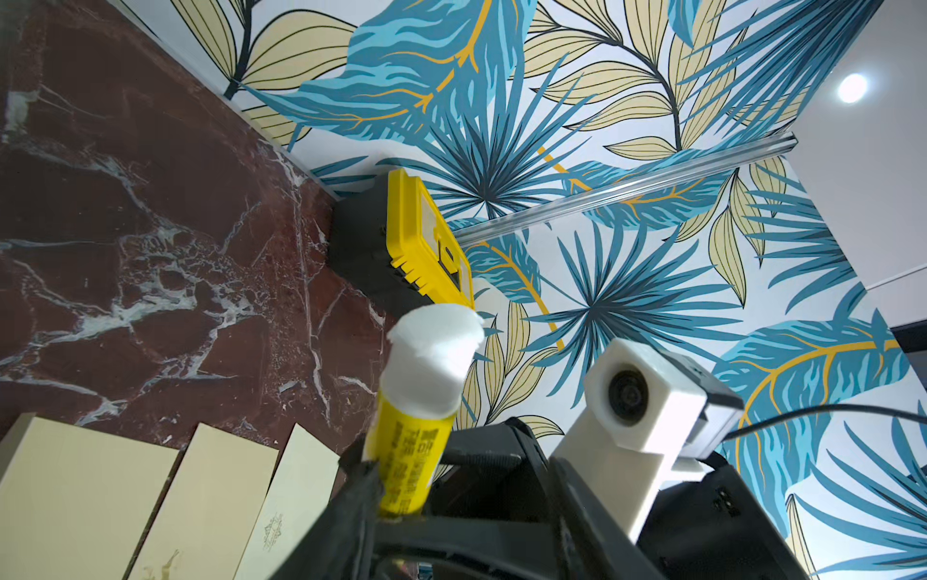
Input: aligned with the glue stick at column 420, row 387 within 1.4 cm? Write 1 for yes and 0 for no.
Output: 0
